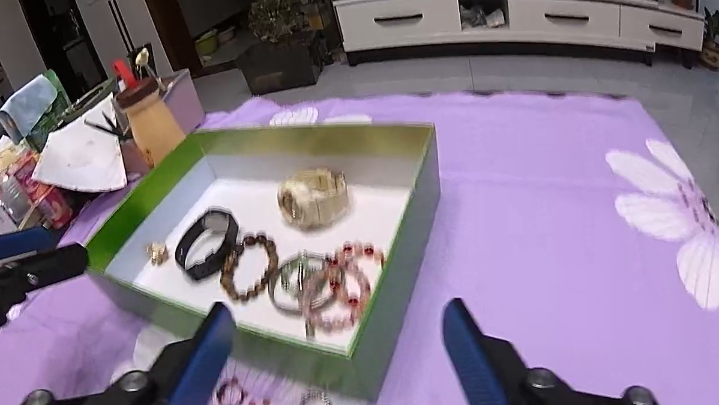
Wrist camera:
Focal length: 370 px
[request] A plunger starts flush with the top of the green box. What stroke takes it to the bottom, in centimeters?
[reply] 7
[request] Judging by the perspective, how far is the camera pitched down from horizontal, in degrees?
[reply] 40
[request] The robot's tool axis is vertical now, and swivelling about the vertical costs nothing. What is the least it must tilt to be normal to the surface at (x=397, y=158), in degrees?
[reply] 87
